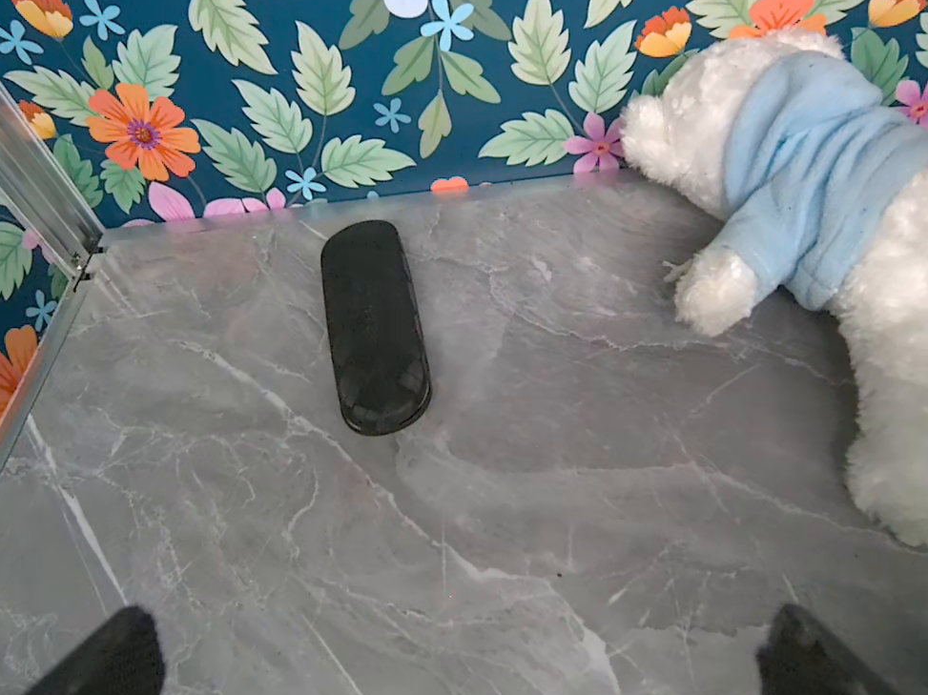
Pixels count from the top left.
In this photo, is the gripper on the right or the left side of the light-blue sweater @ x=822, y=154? left
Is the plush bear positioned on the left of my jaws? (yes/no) no
